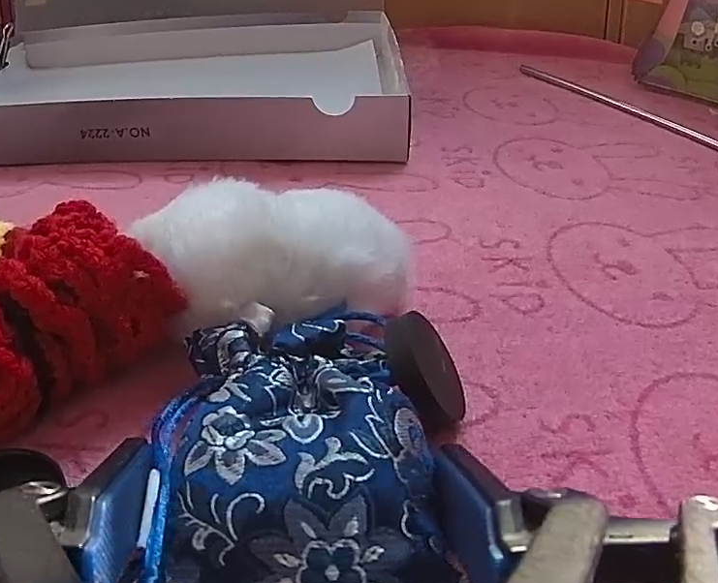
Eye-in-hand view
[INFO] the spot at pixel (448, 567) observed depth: 118 millimetres
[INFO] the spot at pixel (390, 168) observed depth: 350 millimetres
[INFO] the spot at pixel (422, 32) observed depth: 581 millimetres
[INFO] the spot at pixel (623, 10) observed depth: 566 millimetres
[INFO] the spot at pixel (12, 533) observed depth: 77 millimetres
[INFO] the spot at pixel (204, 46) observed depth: 530 millimetres
